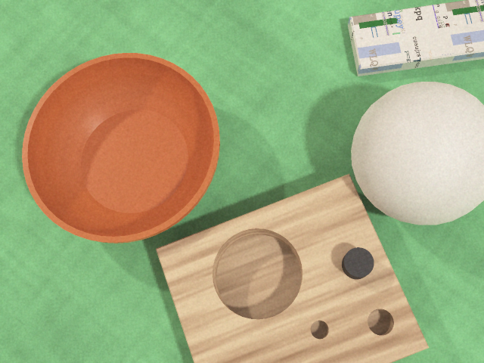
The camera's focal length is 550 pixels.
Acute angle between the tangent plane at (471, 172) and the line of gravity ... 53°
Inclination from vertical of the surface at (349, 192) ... 90°
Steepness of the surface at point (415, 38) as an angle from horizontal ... 0°
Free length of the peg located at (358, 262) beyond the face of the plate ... 1 cm
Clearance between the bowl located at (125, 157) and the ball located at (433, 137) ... 6 cm
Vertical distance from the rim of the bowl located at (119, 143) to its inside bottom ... 3 cm
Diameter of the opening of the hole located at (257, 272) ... 4 cm
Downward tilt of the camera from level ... 74°
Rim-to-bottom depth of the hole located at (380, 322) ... 1 cm
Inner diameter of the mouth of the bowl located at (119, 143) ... 9 cm
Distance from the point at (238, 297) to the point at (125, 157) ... 10 cm
